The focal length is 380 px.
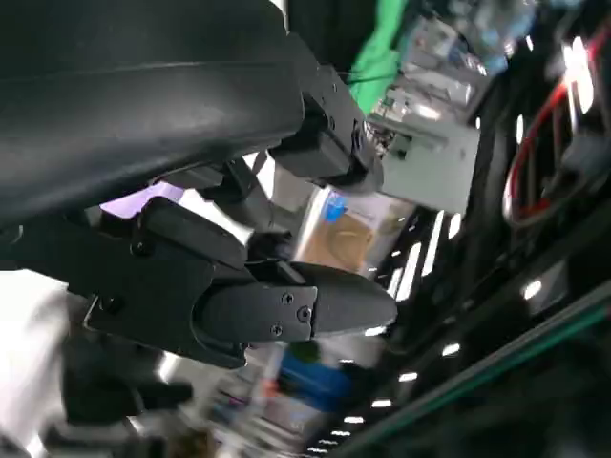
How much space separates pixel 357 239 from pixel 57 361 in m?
1.222

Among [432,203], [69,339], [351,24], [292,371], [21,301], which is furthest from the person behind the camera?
[292,371]

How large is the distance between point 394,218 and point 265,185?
535.8 cm

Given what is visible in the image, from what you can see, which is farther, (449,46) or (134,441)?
(449,46)

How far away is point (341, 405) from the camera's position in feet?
16.924

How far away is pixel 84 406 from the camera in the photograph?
331mm

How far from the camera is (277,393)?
523.2 centimetres

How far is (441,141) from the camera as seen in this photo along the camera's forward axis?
4.742 ft

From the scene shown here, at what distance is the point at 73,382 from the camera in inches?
13.04

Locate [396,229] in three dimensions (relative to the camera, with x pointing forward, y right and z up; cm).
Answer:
(599.6, 136.6, 1.6)

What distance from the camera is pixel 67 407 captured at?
33.5cm

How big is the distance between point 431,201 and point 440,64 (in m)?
4.782

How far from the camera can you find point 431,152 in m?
1.451

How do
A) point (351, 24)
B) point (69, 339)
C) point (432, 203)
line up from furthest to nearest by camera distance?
point (432, 203) → point (351, 24) → point (69, 339)

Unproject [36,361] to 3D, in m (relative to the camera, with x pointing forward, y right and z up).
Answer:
(0.312, -0.230, -0.110)

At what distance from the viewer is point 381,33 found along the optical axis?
801 millimetres

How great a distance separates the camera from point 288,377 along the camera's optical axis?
5260mm

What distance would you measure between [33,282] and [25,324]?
3.7 centimetres

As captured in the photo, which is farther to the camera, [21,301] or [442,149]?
[442,149]

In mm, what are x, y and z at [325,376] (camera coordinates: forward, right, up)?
(5264, 201, -2055)

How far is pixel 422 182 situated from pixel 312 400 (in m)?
4.588

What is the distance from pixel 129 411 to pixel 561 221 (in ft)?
10.314
